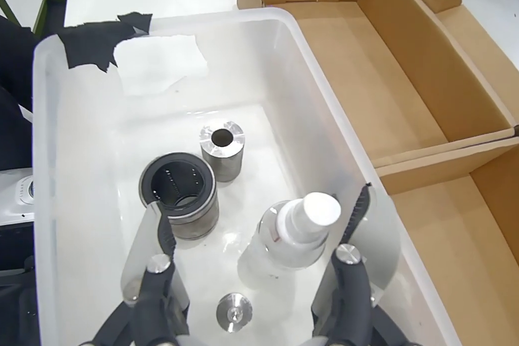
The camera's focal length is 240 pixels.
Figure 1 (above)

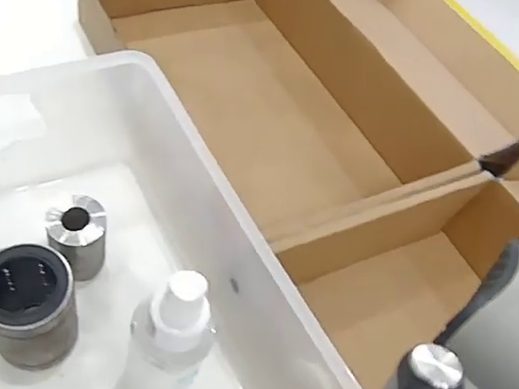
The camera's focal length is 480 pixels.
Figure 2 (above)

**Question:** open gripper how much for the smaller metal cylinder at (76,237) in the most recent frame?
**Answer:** The breadth of the smaller metal cylinder at (76,237) in the most recent frame is about 3.4 centimeters.

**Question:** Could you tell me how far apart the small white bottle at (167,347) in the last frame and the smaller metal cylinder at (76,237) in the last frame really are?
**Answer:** The estimated distance from the smaller metal cylinder at (76,237) in the last frame to the small white bottle at (167,347) in the last frame is 11.2 centimeters.

